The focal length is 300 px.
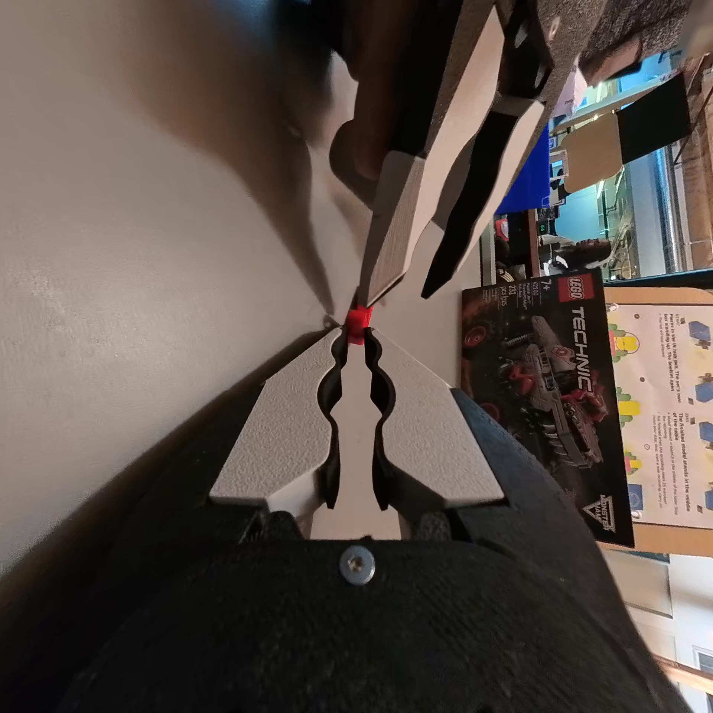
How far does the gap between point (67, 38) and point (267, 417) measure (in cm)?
10.2

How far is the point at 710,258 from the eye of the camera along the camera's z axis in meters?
4.791

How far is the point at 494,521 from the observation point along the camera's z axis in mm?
60

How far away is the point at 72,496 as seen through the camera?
0.067 meters

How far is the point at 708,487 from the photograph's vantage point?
14.64 inches

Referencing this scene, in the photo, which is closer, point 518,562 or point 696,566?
point 518,562

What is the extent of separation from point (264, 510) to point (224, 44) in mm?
153

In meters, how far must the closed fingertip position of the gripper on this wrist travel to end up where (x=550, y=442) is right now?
0.255

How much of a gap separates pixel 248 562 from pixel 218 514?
1.5 cm

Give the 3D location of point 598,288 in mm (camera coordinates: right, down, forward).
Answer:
(249, -70, 308)

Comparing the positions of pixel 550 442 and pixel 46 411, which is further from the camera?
pixel 550 442

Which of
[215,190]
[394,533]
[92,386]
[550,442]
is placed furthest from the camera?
[550,442]

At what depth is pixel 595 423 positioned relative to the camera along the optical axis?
279 millimetres

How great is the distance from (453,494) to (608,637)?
29 millimetres

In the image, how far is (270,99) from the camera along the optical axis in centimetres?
12.4

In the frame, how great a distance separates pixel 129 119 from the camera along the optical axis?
80mm

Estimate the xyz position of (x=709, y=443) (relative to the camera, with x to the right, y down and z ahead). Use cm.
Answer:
(44.6, 11.1, 37.8)

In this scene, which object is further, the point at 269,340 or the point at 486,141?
the point at 486,141

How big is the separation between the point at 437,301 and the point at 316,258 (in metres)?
0.185

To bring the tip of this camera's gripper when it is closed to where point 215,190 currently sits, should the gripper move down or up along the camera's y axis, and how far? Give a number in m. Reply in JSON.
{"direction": "up", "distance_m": 0.041}

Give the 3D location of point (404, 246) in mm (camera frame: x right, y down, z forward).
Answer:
(20, -45, 123)

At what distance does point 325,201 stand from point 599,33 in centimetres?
189.4

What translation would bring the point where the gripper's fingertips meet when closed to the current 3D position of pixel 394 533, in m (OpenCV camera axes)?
(0.025, 0.129, 0.042)

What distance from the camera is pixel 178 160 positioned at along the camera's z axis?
0.091 meters

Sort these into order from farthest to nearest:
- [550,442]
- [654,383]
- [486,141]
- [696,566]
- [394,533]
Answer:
[696,566]
[654,383]
[550,442]
[394,533]
[486,141]

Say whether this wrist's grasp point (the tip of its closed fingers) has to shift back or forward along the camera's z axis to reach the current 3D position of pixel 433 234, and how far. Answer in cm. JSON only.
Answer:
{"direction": "forward", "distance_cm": 14.6}

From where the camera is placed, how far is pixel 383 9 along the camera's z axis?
0.100 meters
